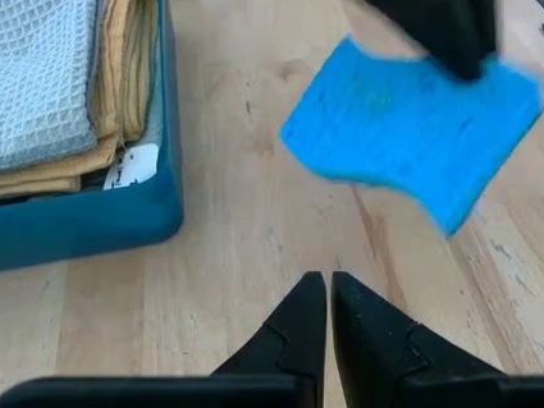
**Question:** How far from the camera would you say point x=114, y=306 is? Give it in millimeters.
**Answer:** Approximately 243 mm.

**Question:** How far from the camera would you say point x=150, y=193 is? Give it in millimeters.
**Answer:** Approximately 220 mm.

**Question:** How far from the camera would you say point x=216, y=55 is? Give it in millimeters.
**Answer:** Approximately 374 mm.

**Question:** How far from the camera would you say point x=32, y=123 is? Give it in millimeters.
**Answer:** Approximately 224 mm.

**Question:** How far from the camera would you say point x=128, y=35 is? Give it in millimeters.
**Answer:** Approximately 299 mm.

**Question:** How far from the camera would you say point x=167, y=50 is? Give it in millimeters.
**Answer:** Approximately 299 mm.

